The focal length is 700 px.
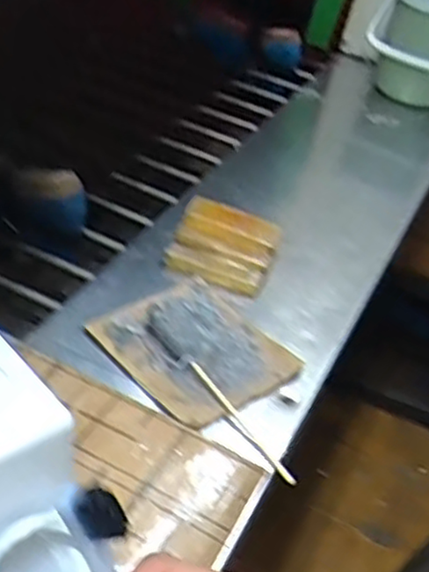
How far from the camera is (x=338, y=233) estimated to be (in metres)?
0.84

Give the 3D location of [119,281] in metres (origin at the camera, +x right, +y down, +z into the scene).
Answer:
(-0.093, -0.004, 0.677)

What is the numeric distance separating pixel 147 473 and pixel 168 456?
0.073 ft

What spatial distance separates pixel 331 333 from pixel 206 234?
16.3 cm

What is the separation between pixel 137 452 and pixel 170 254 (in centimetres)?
25.8

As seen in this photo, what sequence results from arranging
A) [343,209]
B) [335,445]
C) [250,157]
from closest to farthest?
[343,209], [250,157], [335,445]

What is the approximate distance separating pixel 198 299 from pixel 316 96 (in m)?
0.67

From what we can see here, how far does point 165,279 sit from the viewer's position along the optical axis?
69.1 centimetres

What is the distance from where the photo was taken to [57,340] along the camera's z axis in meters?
0.59

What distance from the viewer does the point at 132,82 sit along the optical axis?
128.7 cm

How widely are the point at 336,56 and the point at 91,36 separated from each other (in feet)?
1.44

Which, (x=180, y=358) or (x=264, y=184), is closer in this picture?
(x=180, y=358)

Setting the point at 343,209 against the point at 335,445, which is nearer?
the point at 343,209

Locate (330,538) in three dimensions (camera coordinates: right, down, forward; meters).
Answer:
(0.250, 0.536, 1.441)

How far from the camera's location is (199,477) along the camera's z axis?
49.7 cm

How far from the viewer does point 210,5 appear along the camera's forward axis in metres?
1.30

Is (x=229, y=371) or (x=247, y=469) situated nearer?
(x=247, y=469)

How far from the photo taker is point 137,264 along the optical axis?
27.62 inches

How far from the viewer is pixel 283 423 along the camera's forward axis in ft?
1.83

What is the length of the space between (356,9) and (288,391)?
84.6 centimetres

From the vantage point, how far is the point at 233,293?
0.70 m

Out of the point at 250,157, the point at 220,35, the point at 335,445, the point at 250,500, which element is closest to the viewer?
the point at 250,500

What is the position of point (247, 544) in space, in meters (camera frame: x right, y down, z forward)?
(0.067, 0.510, 1.327)
